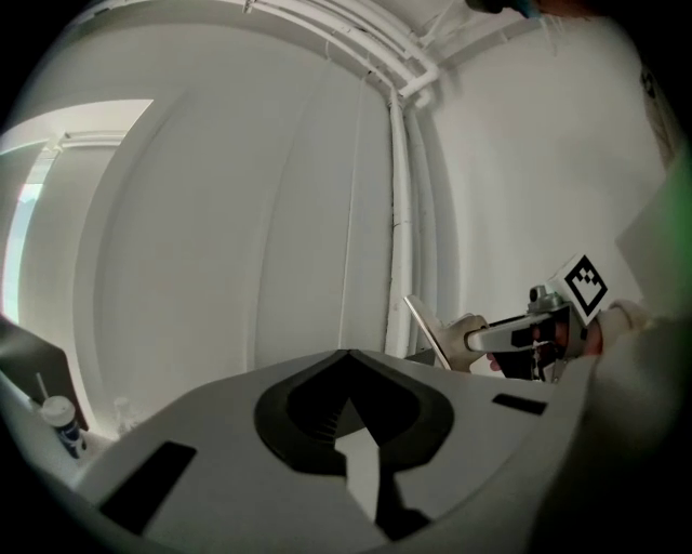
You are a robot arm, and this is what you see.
Prompt: The surface at <409, 261> to the surface at <454, 278>, how far?
Response: 56.3 cm

Prompt: depth from camera for the surface at <213, 201>
Response: 37.3 cm

Prompt: Ranking the surface at <421, 267> and the surface at <455, 358> by distance from the camera, which comes out farther?
Response: the surface at <421, 267>

Prompt: How far away from the viewer does the surface at <218, 223> sit?
Response: 38.4 cm

Prompt: what is distance between the surface at <213, 201> and the surface at <396, 213>
Response: 78.6 cm

Prompt: From this vantage point, how far off is the surface at <396, 213>?
Response: 80.8 cm

